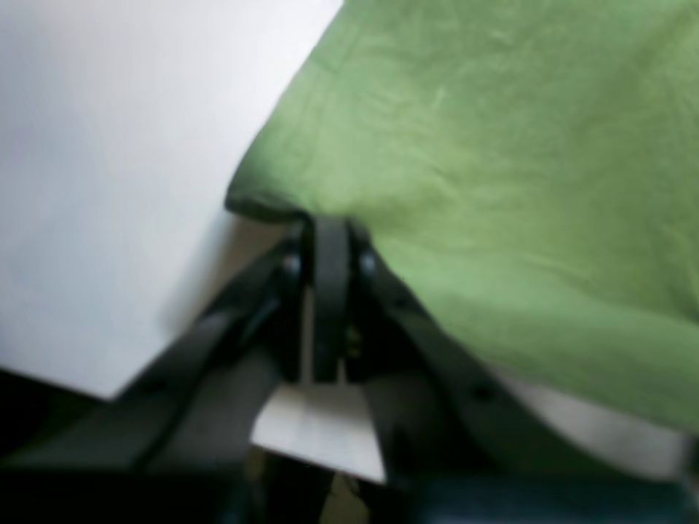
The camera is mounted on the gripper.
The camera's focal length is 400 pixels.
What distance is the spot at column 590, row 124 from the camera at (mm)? Measured from the camera, the spot at column 590, row 124 is 192 millimetres away.
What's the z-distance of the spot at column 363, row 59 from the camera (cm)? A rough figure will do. Relative to the camera, the spot at column 363, row 59 sits at a depth of 17 centimetres.
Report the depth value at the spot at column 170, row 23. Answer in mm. In camera coordinates, the spot at column 170, row 23 has a depth of 186 millimetres.
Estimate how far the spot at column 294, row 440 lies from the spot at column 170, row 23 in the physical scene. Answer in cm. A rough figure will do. The real-world distance between the spot at column 170, row 23 and the spot at column 294, row 440 is approximately 22 centimetres.
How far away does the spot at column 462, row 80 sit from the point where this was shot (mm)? The distance between the lens and the spot at column 462, row 80 is 182 millimetres.
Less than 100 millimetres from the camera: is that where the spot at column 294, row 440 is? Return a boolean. false
